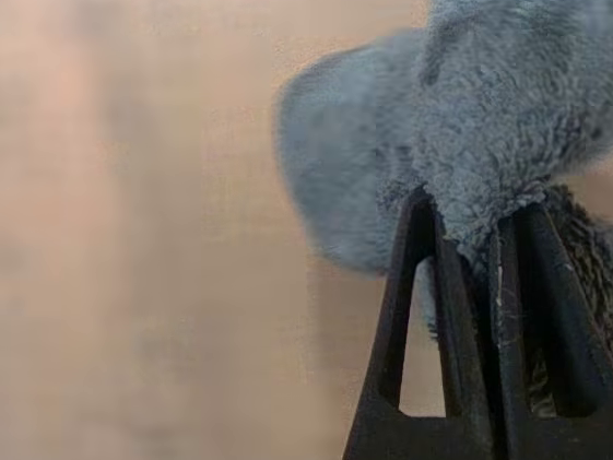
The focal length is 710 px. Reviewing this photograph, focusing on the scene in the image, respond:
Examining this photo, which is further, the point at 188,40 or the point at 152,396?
the point at 152,396

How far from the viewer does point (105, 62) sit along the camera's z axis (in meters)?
0.264

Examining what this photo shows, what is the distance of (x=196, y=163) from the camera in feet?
0.883

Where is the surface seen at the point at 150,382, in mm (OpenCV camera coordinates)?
(-66, 67, 319)

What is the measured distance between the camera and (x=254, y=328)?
29.1 centimetres

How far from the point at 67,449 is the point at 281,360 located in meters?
0.126

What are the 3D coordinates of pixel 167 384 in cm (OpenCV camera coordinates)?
(-5.8, 6.7, 31.6)

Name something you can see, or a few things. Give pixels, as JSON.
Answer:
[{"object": "cloth", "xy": [532, 45]}]

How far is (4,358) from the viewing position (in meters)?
0.340

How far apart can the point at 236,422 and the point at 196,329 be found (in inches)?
1.82

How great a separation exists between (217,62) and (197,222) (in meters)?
0.063

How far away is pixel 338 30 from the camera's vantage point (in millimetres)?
232

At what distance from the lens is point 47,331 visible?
325 mm

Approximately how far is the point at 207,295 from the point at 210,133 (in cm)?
6.8

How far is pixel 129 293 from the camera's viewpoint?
30.4 cm

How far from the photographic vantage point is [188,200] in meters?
0.277
